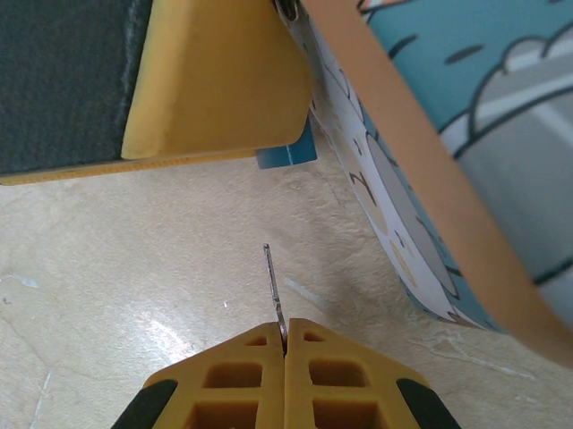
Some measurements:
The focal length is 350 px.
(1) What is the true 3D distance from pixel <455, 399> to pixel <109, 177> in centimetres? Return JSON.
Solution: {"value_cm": 14.4}
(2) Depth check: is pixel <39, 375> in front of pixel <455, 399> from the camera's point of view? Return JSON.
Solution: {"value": false}
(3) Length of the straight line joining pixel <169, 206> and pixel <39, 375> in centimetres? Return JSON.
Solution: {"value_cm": 8.1}
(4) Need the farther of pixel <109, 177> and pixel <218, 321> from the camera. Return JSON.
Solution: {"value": "pixel <109, 177>"}
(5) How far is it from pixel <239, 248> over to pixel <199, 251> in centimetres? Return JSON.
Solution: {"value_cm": 1.5}
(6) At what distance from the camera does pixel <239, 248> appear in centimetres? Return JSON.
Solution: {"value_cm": 12.3}
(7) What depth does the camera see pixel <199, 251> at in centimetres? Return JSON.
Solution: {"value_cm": 12.6}
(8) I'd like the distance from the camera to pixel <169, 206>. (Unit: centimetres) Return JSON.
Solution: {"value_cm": 13.3}
